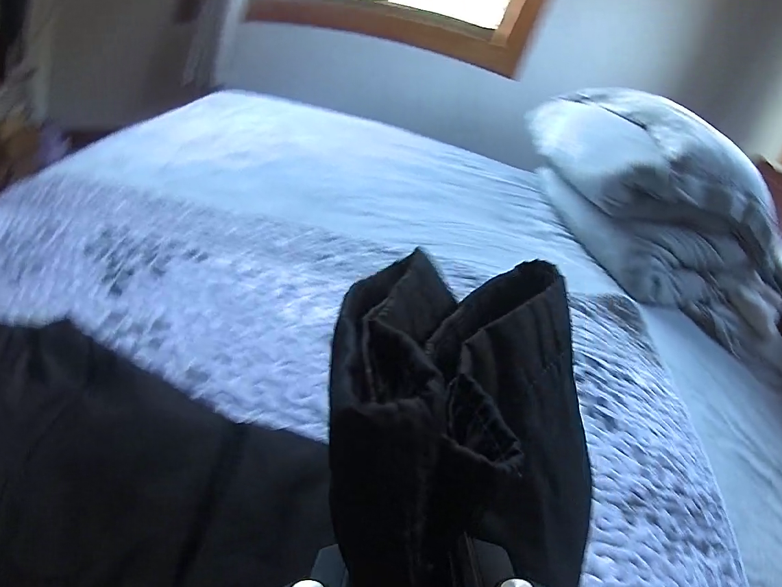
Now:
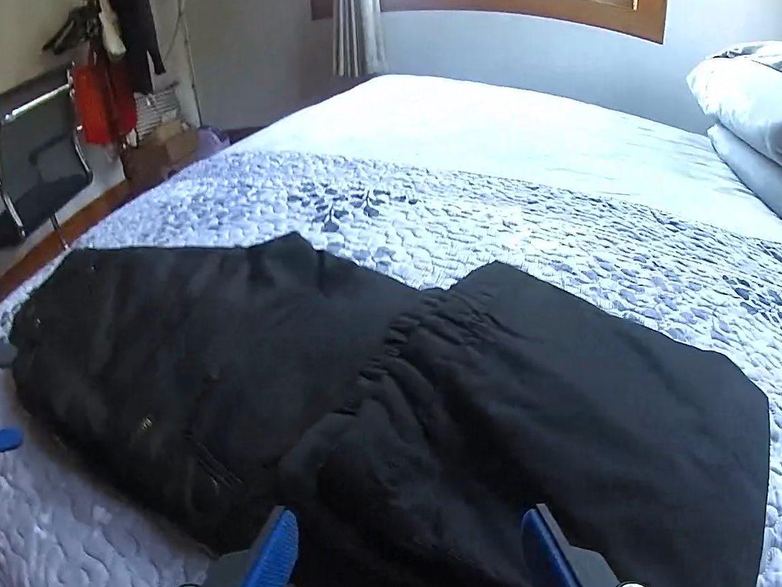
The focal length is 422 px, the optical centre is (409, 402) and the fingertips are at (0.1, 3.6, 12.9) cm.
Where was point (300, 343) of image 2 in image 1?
[67, 451]
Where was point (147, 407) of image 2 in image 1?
out of view
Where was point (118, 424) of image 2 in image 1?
out of view
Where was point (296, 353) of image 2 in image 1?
[63, 466]
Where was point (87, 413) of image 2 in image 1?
out of view
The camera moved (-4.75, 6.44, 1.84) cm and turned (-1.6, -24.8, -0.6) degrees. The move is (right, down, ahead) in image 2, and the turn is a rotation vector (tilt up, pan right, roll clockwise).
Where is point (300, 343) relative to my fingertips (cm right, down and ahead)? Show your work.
Match in image 1: (67, 451)
Lens distortion: too large to triangulate
Depth ≈ 26.7 cm
Right of the camera ≈ -7.1 cm
Down from the camera ≈ -3.9 cm
From the fingertips = (right, down, depth) - fingertips = (-7.1, -3.9, 26.7) - (0.1, 3.6, 12.9) = (-7.2, -7.5, 13.8) cm
Is that point where the fingertips would close? no
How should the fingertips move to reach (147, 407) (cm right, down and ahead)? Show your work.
Match in image 1: out of view, so can't triangulate
Depth ≈ 24.2 cm
Right of the camera ≈ -17.5 cm
Down from the camera ≈ 0.3 cm
From the fingertips = (right, down, depth) - fingertips = (-17.5, 0.3, 24.2) - (0.1, 3.6, 12.9) = (-17.6, -3.3, 11.3) cm
Is that point where the fingertips would close? no
